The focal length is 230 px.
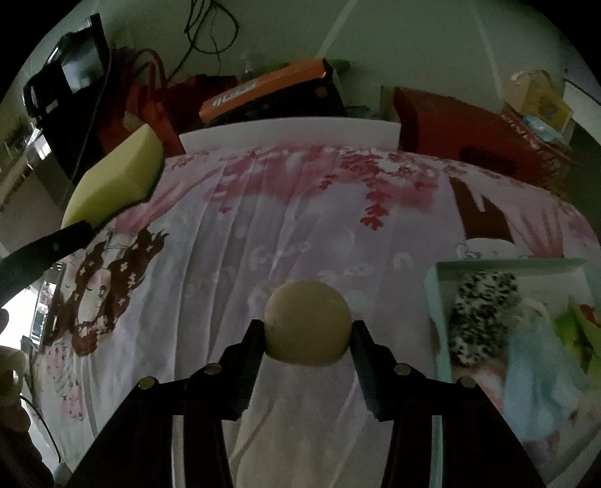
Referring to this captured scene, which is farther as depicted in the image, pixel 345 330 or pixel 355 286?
pixel 355 286

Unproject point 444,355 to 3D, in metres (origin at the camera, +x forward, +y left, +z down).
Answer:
(0.127, -0.095, 0.062)

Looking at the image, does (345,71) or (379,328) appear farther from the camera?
(345,71)

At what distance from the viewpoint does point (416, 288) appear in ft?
0.599

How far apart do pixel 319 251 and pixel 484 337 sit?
0.157m

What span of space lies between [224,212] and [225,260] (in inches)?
2.77

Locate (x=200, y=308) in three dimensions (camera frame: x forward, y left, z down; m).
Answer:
(0.189, 0.093, 0.038)

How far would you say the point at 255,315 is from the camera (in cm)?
18.3

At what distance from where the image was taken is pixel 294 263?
0.208 m

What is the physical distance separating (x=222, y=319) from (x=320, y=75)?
33.8 centimetres

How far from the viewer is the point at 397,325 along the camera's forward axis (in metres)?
0.167

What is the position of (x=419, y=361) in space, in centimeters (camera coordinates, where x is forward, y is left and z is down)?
(14.9, -8.7, 7.3)

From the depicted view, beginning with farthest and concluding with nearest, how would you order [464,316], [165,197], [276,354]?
[165,197] > [464,316] > [276,354]

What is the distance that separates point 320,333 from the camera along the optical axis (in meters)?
0.107

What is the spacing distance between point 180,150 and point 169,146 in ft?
0.107

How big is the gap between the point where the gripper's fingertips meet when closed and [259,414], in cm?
7.8

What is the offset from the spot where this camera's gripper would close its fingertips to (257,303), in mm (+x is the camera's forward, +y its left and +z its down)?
(59, 41, -4)

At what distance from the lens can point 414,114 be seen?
327 millimetres

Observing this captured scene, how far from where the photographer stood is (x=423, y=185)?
0.255 metres

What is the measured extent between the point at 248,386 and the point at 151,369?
5.60 inches

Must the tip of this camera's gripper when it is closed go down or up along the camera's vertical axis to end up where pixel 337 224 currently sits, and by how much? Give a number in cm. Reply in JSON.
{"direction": "up", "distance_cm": 7.7}

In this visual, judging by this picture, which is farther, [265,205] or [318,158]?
[318,158]

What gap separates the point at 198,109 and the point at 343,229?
44.6cm

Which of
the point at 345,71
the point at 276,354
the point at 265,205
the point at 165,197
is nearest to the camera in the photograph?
the point at 276,354

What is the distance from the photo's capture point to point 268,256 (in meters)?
0.214

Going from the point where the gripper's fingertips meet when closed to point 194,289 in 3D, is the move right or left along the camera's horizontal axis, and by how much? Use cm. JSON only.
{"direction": "left", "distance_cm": 10.4}

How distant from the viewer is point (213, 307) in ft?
0.618
